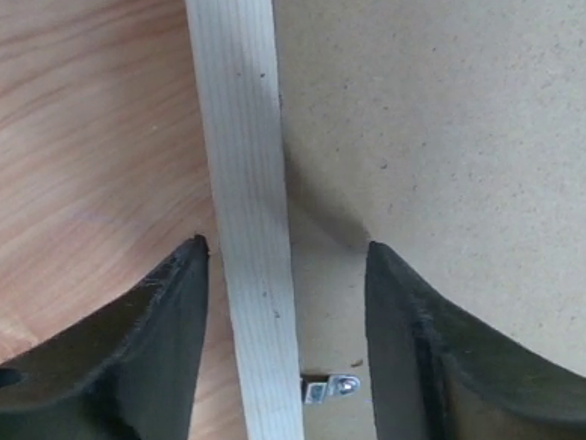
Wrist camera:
How far away does the point at (x=415, y=154) sit from the point where this was shot? (Unit: mm)
=> about 180 millimetres
How far is the point at (x=289, y=51) from me, looking through this camera? (Unit: mm)
=> about 163 millimetres
Estimate the distance from the camera to the point at (x=130, y=226). (Unit: mm)
=> about 180 millimetres
From this vantage point, how far off is the point at (x=437, y=196)? (Unit: mm)
=> about 187 millimetres
